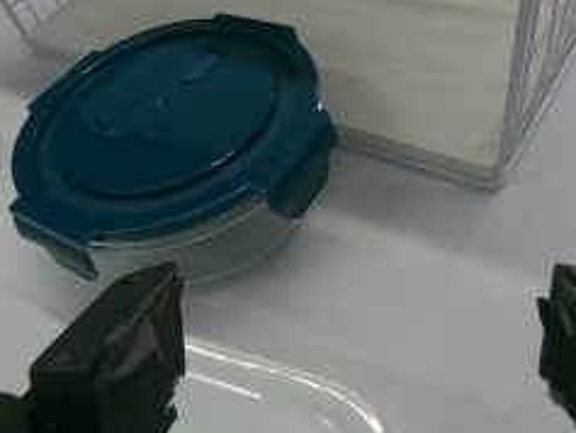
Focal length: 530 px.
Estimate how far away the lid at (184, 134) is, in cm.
24.0
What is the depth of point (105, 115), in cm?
25.0
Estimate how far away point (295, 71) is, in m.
0.246
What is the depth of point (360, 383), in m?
0.229
